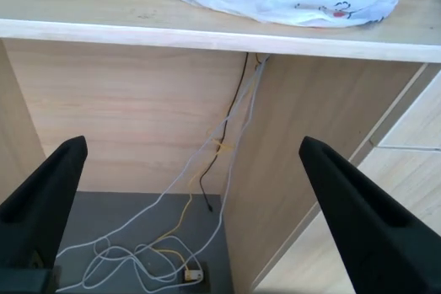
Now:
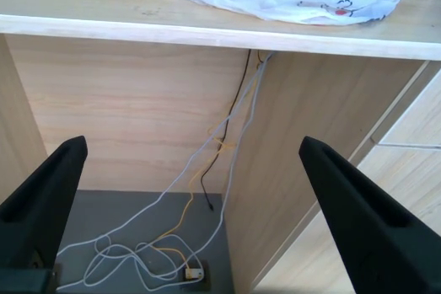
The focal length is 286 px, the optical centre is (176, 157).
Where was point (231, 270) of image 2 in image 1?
[231, 272]
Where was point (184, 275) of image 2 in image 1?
[183, 277]
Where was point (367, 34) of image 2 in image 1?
[365, 36]
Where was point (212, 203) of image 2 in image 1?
[211, 204]
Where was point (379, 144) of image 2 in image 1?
[378, 146]
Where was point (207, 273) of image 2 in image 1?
[206, 274]
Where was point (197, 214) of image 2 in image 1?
[197, 215]
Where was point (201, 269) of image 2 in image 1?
[200, 271]
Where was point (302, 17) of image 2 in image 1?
[299, 19]
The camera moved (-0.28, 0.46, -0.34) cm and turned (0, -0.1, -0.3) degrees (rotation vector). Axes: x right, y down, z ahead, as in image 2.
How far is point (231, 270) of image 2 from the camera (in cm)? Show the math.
In image 1: (231, 272)
Lens distortion: small
With the camera's turn undone = (231, 272) rotated by (0, 0.1, 0.3) degrees = (231, 272)
Disparity in y = 272 - 270 = 2 px, too small to triangulate
Depth ~ 114.1 cm
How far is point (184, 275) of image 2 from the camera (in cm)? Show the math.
In image 1: (183, 277)
Lens distortion: small
With the camera's turn undone = (183, 277) rotated by (0, 0.1, 0.3) degrees = (183, 277)
Disparity in y = 277 - 275 = 2 px, too small to triangulate
Depth ~ 111.6 cm
